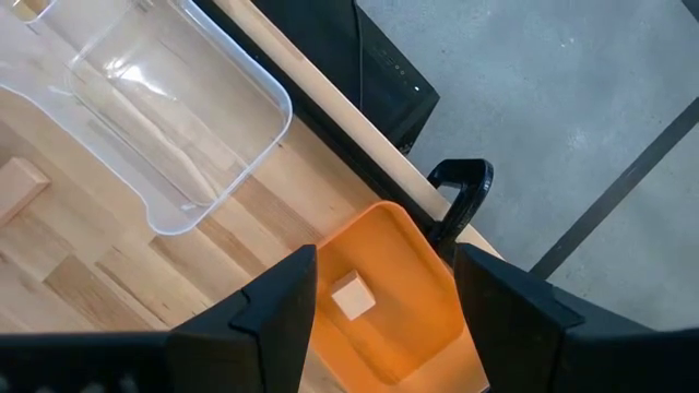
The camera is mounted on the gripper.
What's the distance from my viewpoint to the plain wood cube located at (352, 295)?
Approx. 0.34 m.
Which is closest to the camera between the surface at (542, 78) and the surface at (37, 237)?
The surface at (37, 237).
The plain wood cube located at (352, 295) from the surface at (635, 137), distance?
Approx. 1.43 m.
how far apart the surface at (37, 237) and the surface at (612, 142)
Approx. 1.57 m.
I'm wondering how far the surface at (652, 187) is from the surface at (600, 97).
Approx. 0.39 m.
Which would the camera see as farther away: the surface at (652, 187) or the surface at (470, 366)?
The surface at (652, 187).
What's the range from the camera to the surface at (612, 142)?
Approx. 1.27 m.
